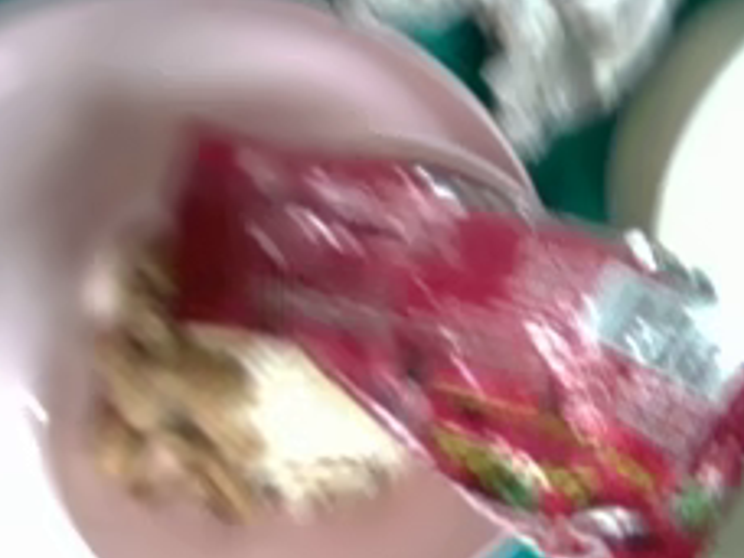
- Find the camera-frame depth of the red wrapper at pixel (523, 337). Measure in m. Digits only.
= 0.215
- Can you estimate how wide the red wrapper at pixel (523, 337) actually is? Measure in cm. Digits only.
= 5.0
